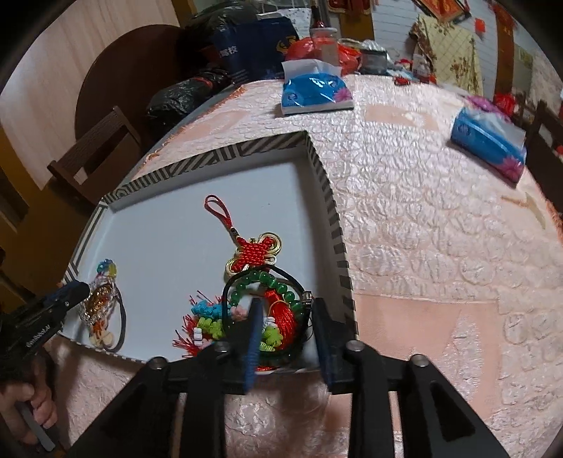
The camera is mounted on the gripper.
1. Depth of pixel (334, 76) from the viewer in centimeters?
30.2 centimetres.
2. Given pixel (441, 127) and pixel (303, 429), return the one farther from the camera.
Pixel (441, 127).
3. Determine whether pixel (128, 296) is positioned farther from the camera than pixel (127, 253). (Y/N)
N.
4. Quick sanity check: pixel (344, 217) more than 10 centimetres out from the camera? (Y/N)
Y.
5. Between pixel (303, 429) and pixel (127, 253), what's the distance in centimeters?
25.9 centimetres.
6. Report the depth value at pixel (321, 222). (in centimeters)
17.7 centimetres.
